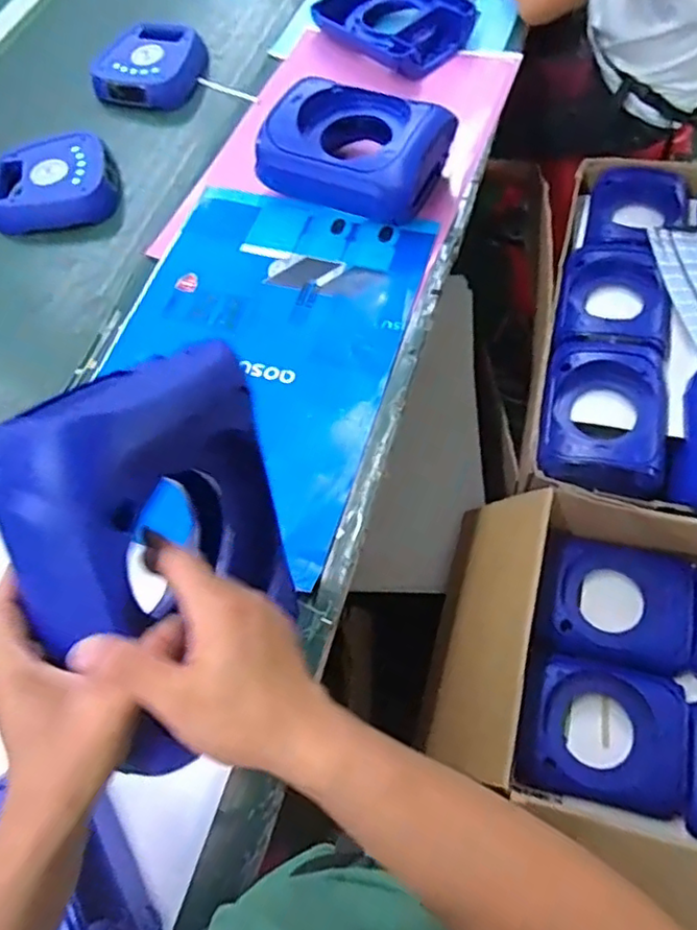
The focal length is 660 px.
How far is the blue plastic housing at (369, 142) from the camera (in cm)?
86.6
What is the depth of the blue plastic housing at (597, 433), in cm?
98.3
